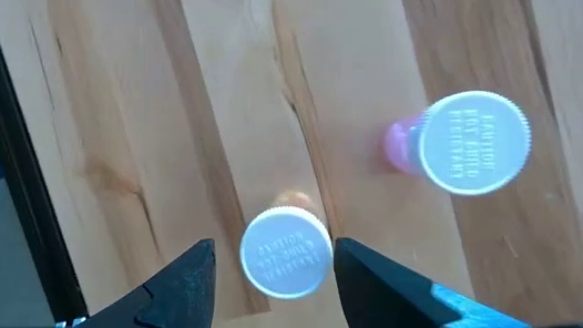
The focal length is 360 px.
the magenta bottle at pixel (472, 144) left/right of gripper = right
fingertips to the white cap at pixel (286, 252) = 0.7 cm
